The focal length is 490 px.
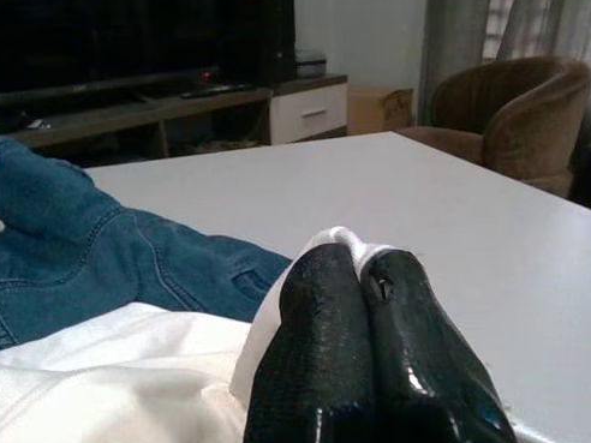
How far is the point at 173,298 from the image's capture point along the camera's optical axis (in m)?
0.315

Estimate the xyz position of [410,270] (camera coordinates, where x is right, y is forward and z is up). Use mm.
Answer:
(19, 81, -8)

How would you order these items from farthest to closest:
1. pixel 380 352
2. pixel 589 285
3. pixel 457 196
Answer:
1. pixel 457 196
2. pixel 589 285
3. pixel 380 352

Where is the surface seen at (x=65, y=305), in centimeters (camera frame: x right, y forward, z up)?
(-14.4, 30.6, -5.3)

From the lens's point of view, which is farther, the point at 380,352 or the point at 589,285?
the point at 589,285

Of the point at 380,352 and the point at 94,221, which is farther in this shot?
the point at 94,221

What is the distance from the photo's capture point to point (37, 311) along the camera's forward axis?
11.69 inches

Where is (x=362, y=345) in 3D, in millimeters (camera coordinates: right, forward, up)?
(9, 65, -17)

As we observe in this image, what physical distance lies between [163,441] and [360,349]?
0.070 meters

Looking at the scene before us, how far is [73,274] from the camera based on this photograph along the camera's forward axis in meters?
0.342

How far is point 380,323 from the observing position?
0.069m

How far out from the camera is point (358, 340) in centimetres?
6.5

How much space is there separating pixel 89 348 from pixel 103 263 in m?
0.144

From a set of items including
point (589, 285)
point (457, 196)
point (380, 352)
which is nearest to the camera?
point (380, 352)

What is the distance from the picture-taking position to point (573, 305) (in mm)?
309

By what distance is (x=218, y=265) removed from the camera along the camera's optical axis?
0.340 meters

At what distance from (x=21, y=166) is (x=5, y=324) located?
14.9 cm

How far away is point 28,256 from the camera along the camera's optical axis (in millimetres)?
368

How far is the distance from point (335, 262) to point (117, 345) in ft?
0.506

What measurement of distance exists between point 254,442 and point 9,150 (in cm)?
40.1

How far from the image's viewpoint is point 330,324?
66mm
